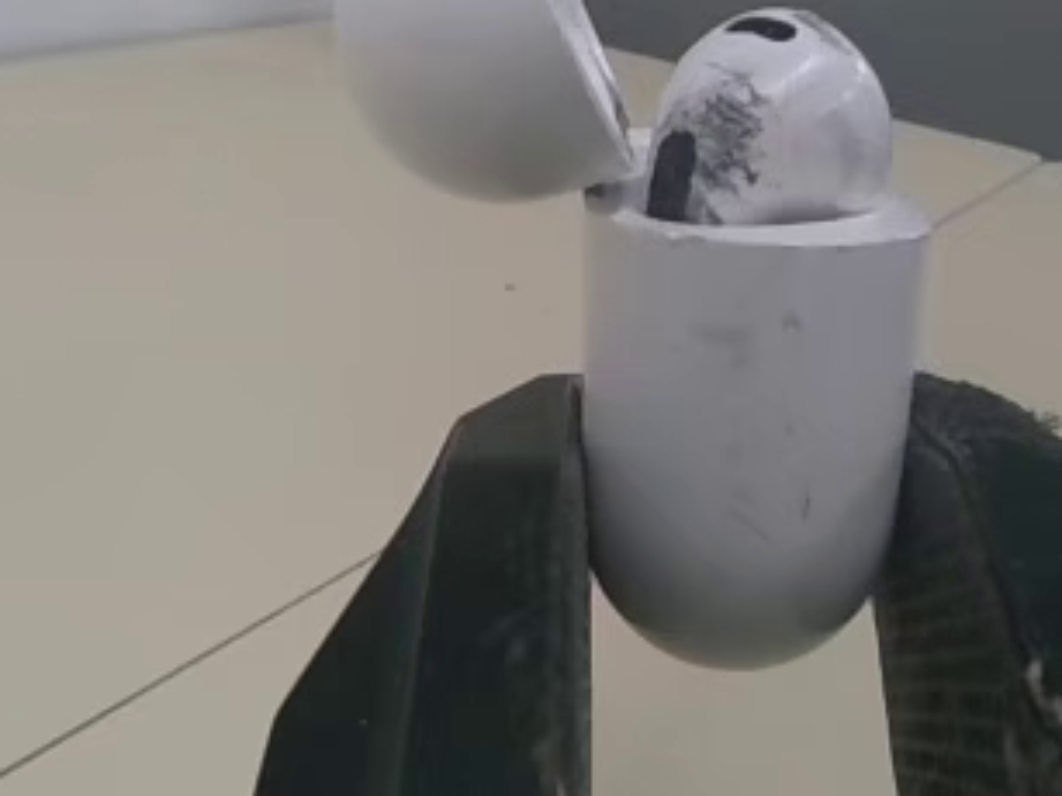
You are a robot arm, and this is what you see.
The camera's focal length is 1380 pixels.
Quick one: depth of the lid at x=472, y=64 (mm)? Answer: 73
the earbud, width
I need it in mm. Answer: 13
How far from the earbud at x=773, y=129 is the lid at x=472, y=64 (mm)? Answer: 17
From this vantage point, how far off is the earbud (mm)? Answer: 75
